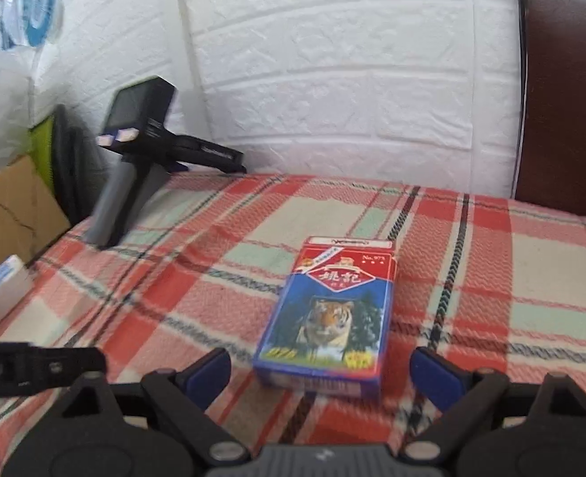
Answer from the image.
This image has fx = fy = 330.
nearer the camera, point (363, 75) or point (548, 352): point (548, 352)
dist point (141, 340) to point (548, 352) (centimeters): 22.9
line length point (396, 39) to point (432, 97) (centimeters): 6.4
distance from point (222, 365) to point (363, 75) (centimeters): 28.6
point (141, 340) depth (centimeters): 18.1
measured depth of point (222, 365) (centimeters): 11.6
